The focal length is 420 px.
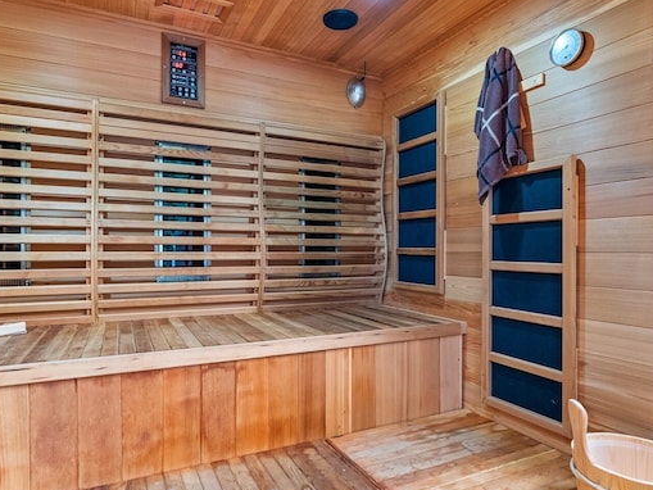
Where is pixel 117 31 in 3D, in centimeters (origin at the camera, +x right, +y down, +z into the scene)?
(-112, -114, 231)

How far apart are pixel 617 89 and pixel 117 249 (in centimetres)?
242

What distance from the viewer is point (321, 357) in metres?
1.90

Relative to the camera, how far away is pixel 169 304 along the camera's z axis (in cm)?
238

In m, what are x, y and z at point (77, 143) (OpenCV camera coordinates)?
(-1.26, -0.52, 2.18)

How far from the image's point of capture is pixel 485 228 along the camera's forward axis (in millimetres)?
2088

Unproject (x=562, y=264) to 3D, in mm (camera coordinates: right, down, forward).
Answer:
(966, 82, 1708)

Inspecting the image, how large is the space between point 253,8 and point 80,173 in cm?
122

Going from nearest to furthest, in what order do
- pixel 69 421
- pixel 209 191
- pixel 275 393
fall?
pixel 69 421 < pixel 275 393 < pixel 209 191

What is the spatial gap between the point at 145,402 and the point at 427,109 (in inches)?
85.4

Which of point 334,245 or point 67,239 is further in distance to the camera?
point 334,245

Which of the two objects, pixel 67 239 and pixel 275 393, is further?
pixel 67 239

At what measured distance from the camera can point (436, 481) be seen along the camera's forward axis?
1511 mm

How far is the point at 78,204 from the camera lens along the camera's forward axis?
7.16 feet

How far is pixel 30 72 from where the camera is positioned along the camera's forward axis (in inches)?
84.5

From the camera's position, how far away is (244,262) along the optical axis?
2.64 metres

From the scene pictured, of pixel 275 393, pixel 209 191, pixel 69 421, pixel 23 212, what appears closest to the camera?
pixel 69 421

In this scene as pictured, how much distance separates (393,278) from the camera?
9.52 ft

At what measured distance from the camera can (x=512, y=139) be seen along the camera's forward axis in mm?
1875

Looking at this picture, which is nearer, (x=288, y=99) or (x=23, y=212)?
(x=23, y=212)

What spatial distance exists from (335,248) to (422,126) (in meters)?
0.96

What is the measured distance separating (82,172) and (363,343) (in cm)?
168

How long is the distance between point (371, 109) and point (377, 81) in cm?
21
